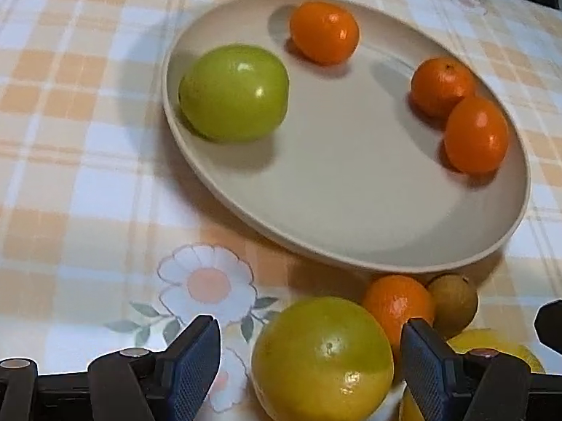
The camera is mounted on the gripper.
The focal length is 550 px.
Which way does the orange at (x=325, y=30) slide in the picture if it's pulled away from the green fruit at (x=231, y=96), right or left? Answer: right
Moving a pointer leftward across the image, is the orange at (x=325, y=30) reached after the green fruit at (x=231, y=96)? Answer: no
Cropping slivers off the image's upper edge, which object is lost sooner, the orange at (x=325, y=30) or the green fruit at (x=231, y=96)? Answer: the orange
